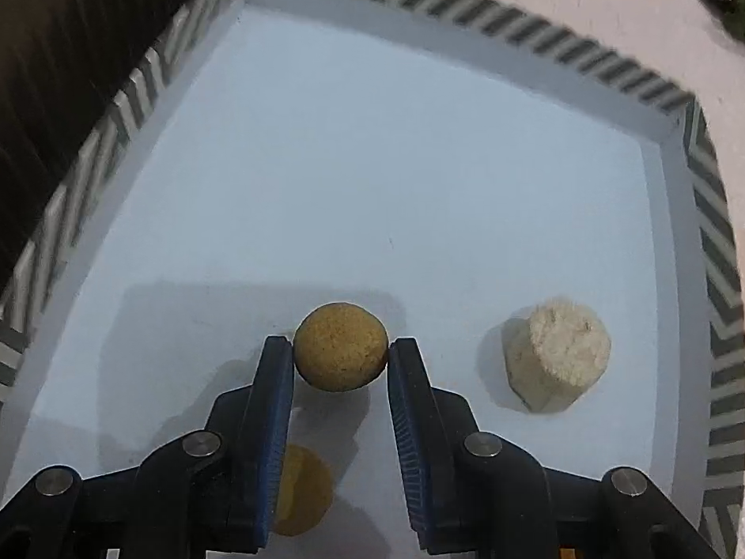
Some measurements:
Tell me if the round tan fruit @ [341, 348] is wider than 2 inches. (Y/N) N.
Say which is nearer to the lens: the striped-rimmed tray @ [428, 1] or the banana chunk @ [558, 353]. The banana chunk.
